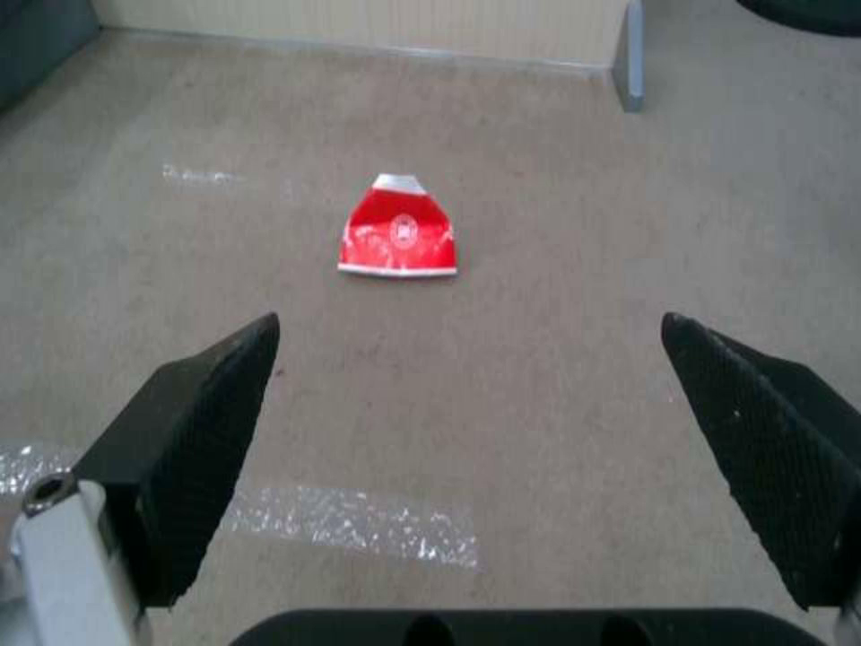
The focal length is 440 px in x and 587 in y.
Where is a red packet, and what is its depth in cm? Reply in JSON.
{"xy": [399, 234], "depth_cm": 61.3}
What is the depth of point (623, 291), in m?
0.584
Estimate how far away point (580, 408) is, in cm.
48.2
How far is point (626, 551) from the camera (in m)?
0.400
